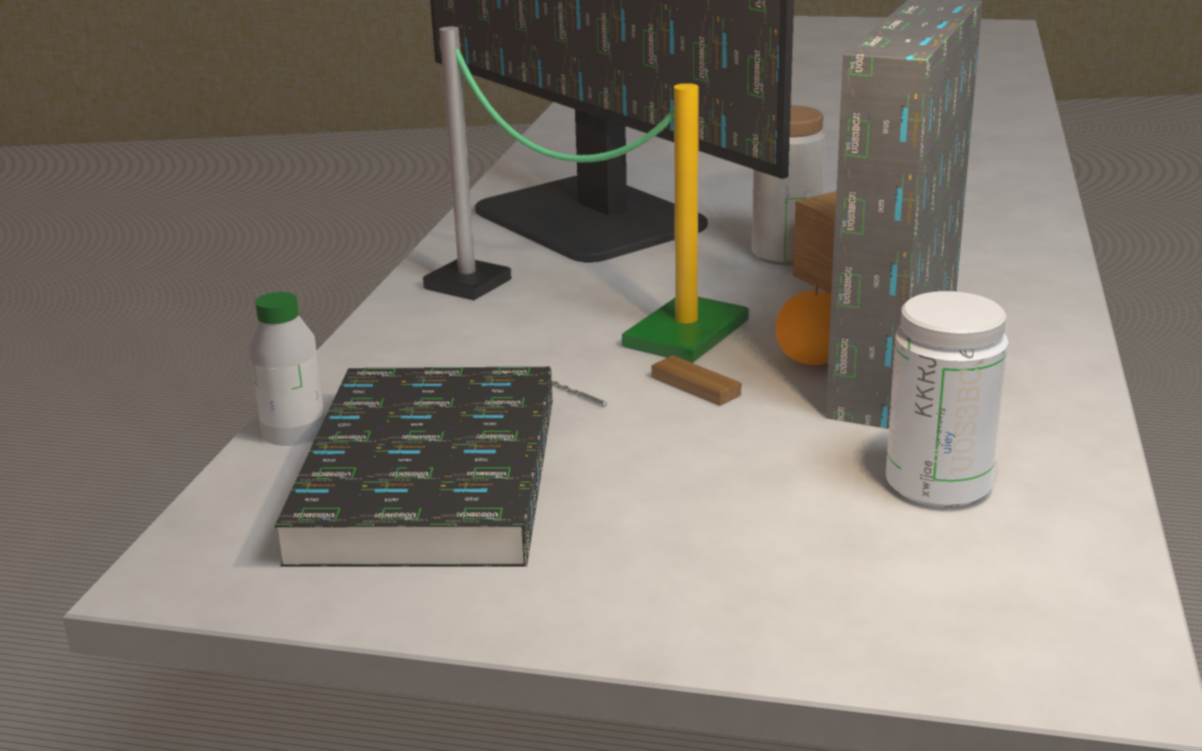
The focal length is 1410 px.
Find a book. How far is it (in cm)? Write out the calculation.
Pixel: (423, 470)
Edge pixels: (302, 466), (542, 466)
Span in pixels = 542 − 302 = 240 px
Physical span ≈ 16.4 cm
Distance from the camera = focal length × physical span ÷ span in pixels = 1410 × 16.4 ÷ 240 = 96.3 cm
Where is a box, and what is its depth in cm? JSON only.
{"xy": [897, 190], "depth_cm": 97.4}
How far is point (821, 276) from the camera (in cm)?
129.8
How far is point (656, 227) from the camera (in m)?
1.44
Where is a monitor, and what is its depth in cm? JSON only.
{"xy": [632, 89], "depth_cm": 136.1}
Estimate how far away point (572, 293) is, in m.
1.31
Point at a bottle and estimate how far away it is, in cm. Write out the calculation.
Pixel: (285, 372)
Edge pixels: (274, 292), (296, 444)
Span in pixels = √((296 − 274)² + (444 − 292)²) = 154 px
Physical span ≈ 11.6 cm
Distance from the camera = focal length × physical span ÷ span in pixels = 1410 × 11.6 ÷ 154 = 106.2 cm
